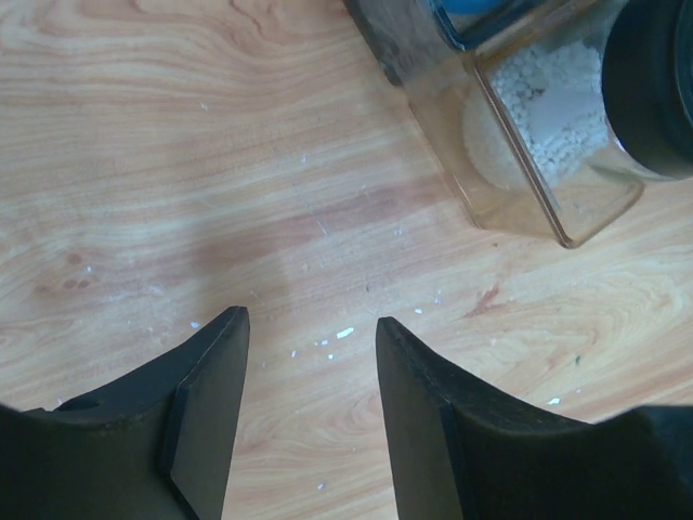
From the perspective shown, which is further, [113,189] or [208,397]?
[113,189]

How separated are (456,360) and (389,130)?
0.12 metres

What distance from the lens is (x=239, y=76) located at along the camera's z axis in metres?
0.20

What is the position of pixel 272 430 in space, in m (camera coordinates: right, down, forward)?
(-0.036, 0.082, 0.221)

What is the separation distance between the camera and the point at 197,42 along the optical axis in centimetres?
19.6

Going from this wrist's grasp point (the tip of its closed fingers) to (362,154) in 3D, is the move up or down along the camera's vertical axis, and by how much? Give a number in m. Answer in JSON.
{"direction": "up", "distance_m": 0.069}

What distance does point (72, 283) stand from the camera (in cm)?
19.2

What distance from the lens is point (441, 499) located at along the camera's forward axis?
0.07m

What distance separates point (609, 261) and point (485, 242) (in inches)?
2.94

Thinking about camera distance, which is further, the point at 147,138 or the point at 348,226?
the point at 348,226

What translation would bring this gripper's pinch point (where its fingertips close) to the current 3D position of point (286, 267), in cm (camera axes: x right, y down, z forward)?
(-1.6, -1.7, 6.7)

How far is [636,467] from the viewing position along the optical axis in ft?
0.11

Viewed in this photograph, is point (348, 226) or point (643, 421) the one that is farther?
point (348, 226)

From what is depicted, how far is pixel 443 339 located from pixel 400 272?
42 millimetres

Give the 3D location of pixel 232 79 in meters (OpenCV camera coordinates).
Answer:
(-0.050, -0.079, 0.201)

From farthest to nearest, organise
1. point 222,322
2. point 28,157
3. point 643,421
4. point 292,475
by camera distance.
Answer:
point 292,475, point 28,157, point 222,322, point 643,421

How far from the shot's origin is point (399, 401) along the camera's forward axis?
10.6 cm

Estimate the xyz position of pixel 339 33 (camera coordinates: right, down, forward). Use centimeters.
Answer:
(-0.4, -10.2, 21.1)

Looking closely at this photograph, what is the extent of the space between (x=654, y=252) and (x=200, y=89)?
0.25 meters

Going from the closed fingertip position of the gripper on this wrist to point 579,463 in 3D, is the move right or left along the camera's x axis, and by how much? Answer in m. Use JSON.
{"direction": "right", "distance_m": 0.032}

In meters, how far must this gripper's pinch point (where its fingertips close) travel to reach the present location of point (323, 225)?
0.08

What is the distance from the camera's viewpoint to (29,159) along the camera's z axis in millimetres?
183

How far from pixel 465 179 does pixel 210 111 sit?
119 mm

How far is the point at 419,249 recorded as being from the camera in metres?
0.23

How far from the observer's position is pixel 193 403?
3.34 inches

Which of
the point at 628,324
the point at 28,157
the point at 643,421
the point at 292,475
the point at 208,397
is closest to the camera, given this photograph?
the point at 643,421

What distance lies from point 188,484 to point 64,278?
0.476ft
